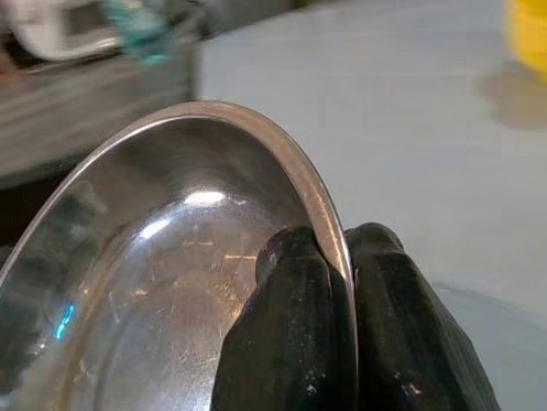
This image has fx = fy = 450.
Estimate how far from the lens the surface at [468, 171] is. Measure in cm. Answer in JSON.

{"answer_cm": 22.8}

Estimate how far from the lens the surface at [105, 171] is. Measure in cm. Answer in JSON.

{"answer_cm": 17.2}

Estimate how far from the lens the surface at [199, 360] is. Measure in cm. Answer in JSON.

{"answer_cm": 13.9}

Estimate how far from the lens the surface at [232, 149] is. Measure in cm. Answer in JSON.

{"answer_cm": 13.7}

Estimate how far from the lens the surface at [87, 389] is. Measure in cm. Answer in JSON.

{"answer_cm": 16.9}

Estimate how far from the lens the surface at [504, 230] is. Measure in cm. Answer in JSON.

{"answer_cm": 18.6}

